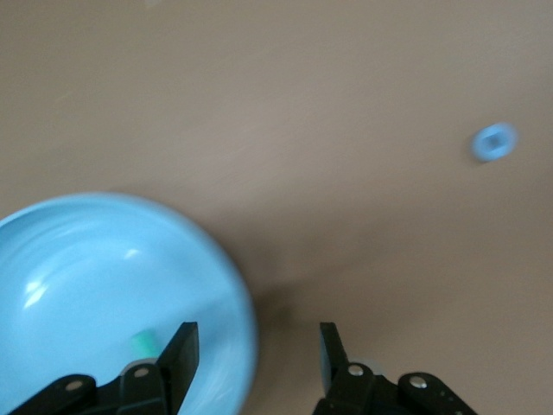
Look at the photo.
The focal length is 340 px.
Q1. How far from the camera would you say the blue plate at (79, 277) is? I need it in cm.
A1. around 22.6cm

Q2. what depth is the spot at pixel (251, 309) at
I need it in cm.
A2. around 24.2cm

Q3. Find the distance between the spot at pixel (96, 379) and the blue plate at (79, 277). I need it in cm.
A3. around 7.2cm

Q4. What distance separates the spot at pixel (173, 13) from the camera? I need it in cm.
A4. around 22.8cm

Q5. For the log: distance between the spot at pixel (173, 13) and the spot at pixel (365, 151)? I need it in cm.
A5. around 16.4cm

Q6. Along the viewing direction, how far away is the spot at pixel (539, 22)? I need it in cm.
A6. around 24.7cm

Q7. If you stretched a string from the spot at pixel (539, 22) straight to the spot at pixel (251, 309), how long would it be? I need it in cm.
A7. around 30.0cm

